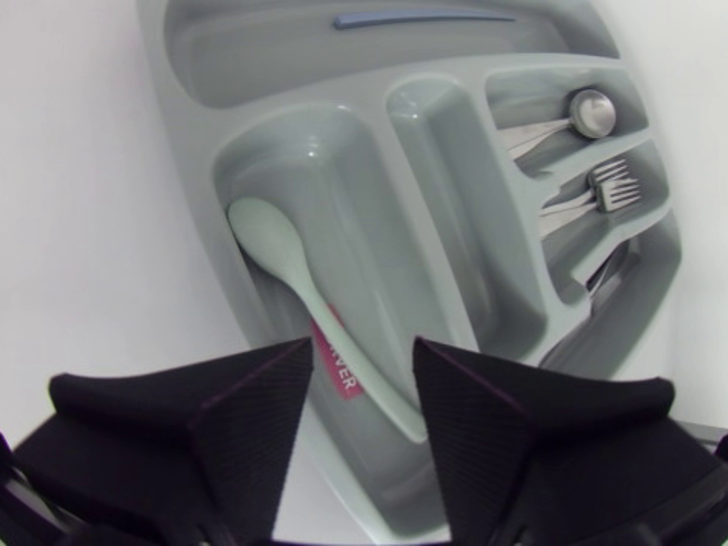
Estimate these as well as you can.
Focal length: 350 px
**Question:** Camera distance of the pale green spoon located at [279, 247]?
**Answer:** Approximately 12.9 centimeters.

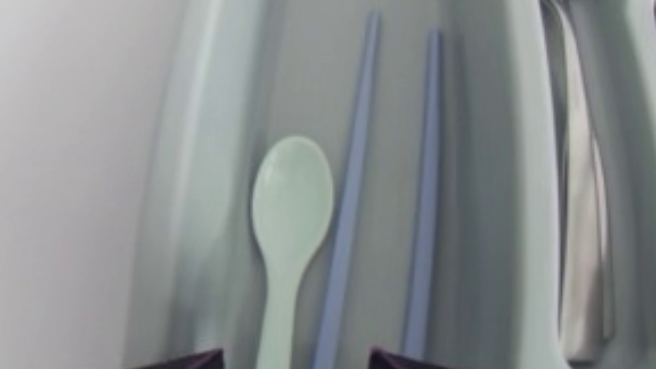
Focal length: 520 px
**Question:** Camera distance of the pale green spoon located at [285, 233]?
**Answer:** Approximately 15.4 centimeters.

